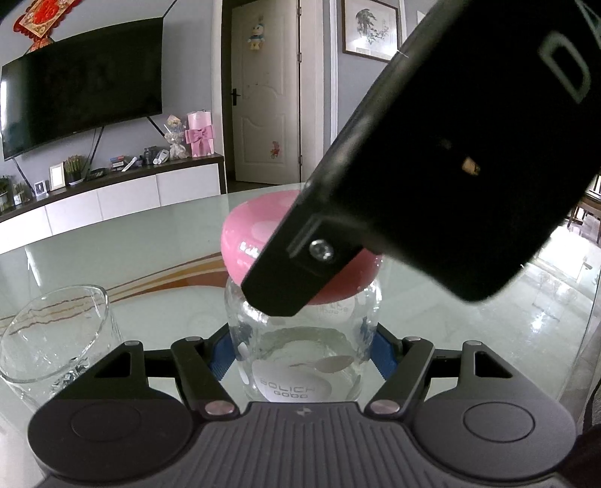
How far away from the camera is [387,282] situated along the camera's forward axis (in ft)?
1.001

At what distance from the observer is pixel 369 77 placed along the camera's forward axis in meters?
1.960

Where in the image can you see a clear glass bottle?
(300, 349)

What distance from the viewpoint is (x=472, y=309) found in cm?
24.8

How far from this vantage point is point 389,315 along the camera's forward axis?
25.4 cm

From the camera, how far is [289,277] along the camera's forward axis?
81 mm

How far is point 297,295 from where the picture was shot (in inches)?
3.28

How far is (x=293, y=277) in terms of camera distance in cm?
8.1
